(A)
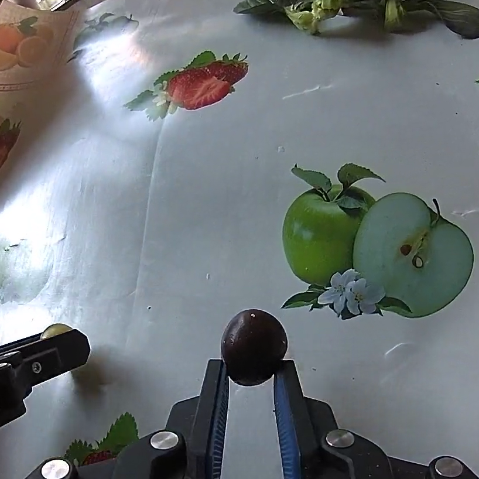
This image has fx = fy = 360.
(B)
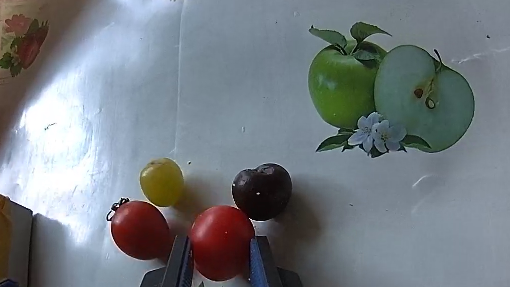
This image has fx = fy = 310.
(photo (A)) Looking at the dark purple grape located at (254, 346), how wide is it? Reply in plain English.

The true width of the dark purple grape located at (254, 346) is 2.3 centimetres.

